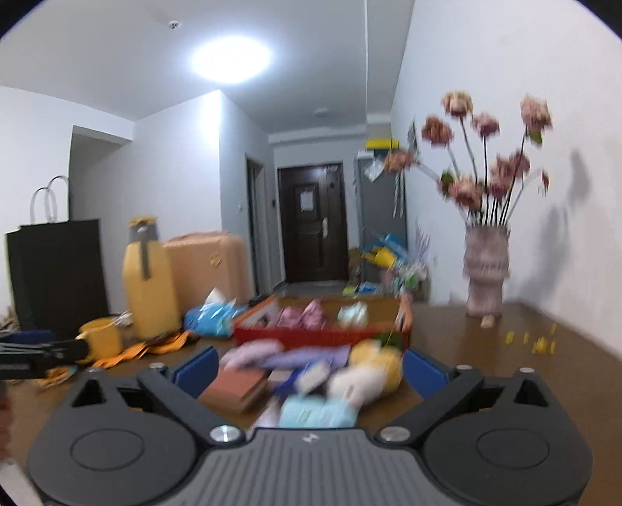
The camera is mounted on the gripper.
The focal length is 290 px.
What's the z-distance of the surface at (528, 253) from the camera? Give it in m. Number only. Answer: 0.74
How far from the surface at (295, 247) is the surface at (528, 253)? Give it in m. Number only. Answer: 4.62
Am I right that the surface at (107, 165) is closer to the camera than the surface at (168, 394), or not? Write 1 for yes and 0 for no. Answer: 0
Would you say the surface at (300, 391) sits under 0.7 m away from the camera? Write 1 for yes and 0 for no. Answer: 1
